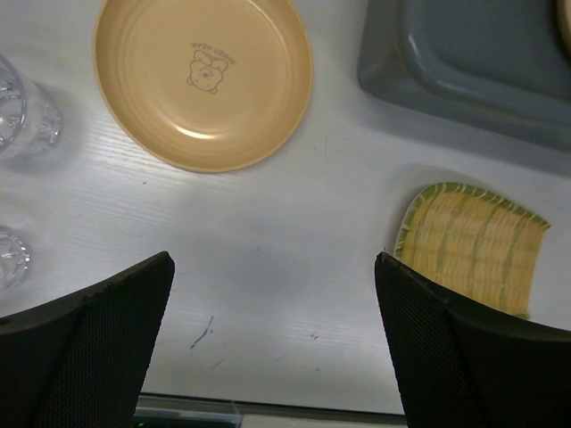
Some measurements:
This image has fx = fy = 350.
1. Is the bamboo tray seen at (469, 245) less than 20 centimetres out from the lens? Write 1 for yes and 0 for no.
0
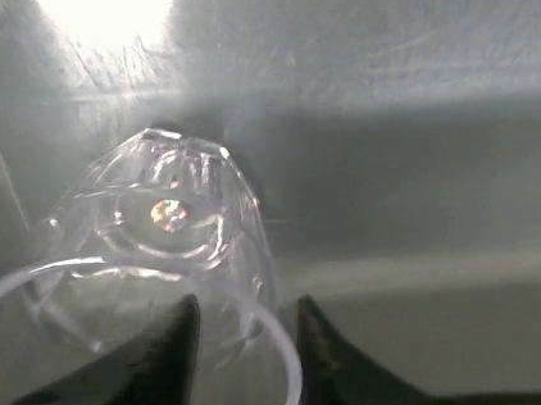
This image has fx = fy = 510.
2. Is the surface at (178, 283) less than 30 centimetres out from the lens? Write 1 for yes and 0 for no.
1
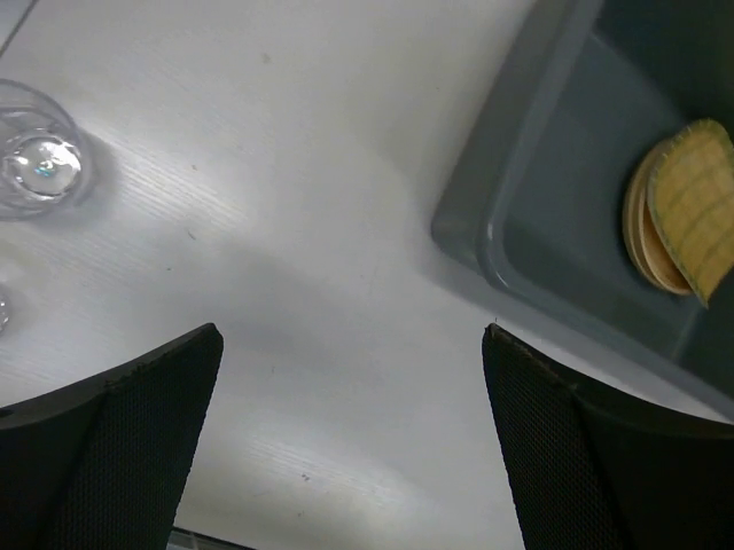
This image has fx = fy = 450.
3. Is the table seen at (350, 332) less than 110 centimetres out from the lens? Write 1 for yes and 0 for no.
1
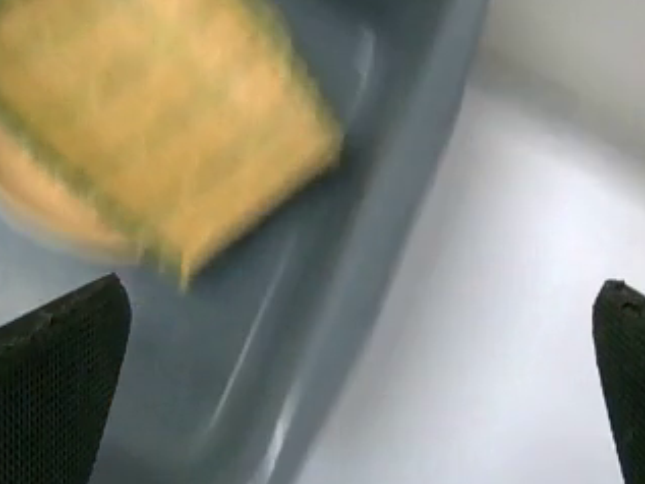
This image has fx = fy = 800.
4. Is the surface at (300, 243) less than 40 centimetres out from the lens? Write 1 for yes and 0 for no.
0
